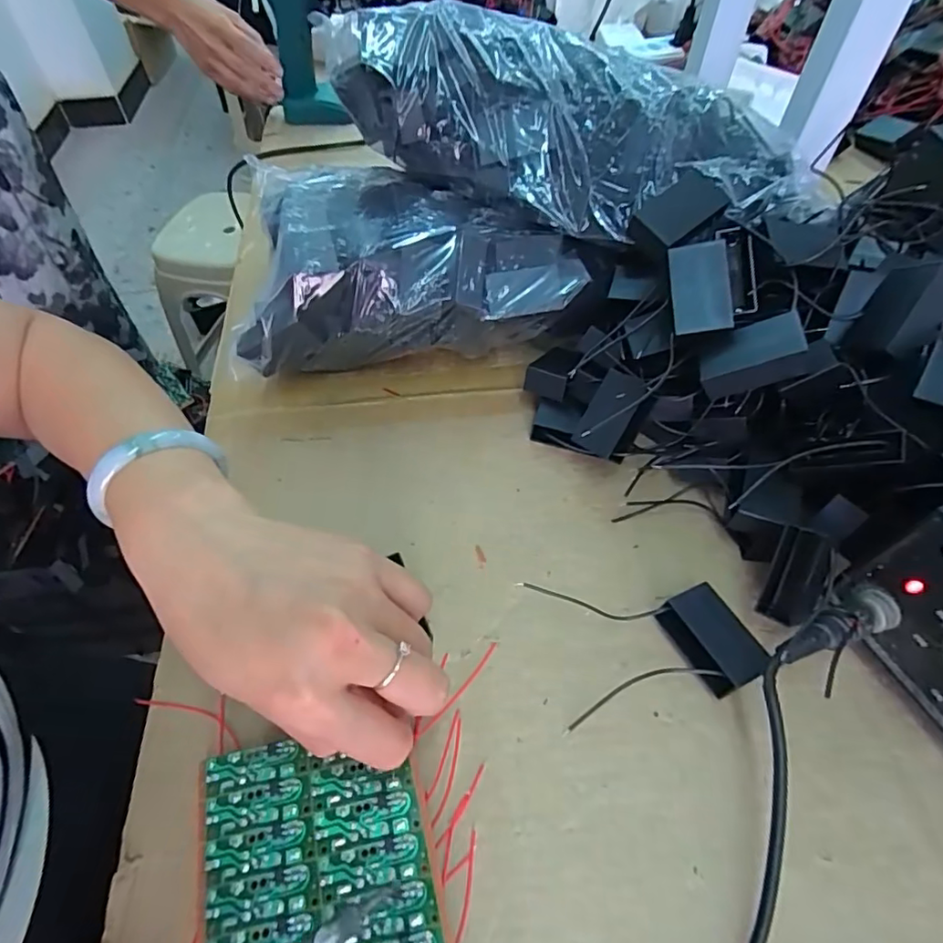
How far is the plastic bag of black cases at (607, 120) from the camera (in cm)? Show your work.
Endpoints: (327, 27), (828, 205)
True span ~ 33.6 cm
Span in the image = sqrt((828 - 327)**2 + (205 - 27)**2) = 532 px
Focal length ~ 550 px
Distance = focal length * true span / span in the image = 550 * 33.6 / 532 = 34.7 cm
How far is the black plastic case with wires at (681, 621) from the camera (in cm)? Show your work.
Endpoints: (520, 585), (769, 665)
True span ~ 13.2 cm
Span in the image = sqrt((769 - 520)**2 + (665 - 585)**2) = 262 px
Distance = focal length * true span / span in the image = 550 * 13.2 / 262 = 27.7 cm
